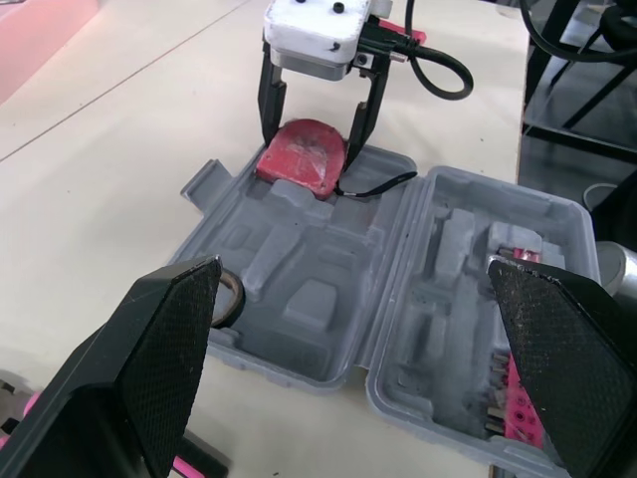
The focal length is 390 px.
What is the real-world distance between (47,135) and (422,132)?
0.33 meters

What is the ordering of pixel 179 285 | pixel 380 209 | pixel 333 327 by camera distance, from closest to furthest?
pixel 179 285, pixel 333 327, pixel 380 209

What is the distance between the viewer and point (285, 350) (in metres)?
0.21

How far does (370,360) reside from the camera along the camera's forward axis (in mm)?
196

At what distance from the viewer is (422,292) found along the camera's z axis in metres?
0.24

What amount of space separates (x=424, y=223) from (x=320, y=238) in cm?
7.1

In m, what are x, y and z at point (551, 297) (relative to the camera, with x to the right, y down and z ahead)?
(0.047, 0.013, 0.076)

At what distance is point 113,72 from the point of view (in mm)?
399

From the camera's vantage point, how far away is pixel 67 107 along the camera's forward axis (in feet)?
1.16

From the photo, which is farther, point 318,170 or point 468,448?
point 318,170

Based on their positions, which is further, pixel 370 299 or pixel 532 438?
pixel 370 299

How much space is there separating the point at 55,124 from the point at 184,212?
168mm

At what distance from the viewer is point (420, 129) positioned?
14.47 inches

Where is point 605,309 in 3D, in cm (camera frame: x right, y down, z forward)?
(5.1, 1.3, 6.7)

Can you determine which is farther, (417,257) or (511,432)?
(417,257)

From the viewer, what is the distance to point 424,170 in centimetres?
32.7

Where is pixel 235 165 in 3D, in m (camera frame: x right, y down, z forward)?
(-0.064, -0.055, 0.313)

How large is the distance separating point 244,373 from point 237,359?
1.2 centimetres

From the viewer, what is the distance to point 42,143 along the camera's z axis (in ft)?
1.04

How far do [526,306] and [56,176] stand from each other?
1.064 ft

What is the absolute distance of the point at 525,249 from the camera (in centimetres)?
25.3

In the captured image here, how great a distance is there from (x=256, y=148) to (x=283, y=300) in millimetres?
152

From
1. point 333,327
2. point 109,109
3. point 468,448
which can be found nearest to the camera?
point 468,448
